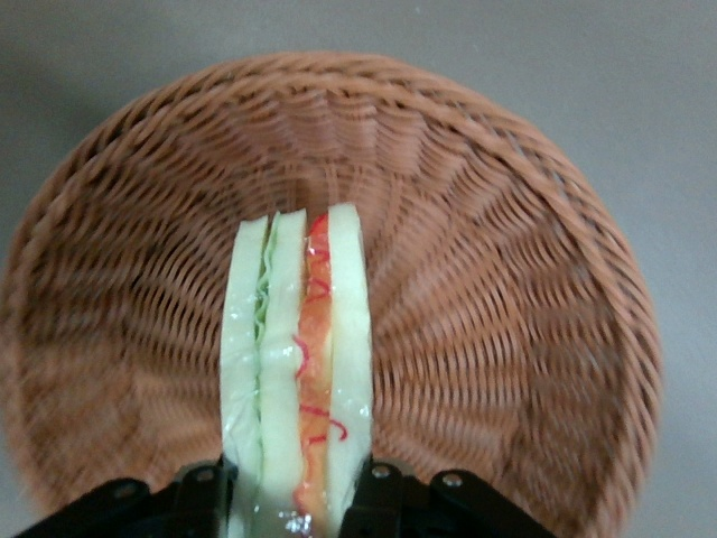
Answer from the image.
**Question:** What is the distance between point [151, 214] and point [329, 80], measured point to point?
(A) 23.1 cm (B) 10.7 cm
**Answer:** B

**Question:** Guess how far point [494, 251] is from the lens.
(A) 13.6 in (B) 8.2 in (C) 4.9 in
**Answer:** B

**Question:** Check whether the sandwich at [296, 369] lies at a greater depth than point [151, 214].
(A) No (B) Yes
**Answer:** A

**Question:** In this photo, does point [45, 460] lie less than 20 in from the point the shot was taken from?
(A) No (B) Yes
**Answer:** B

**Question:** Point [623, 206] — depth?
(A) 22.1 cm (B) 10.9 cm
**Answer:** A

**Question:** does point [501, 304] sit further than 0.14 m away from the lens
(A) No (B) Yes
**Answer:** B

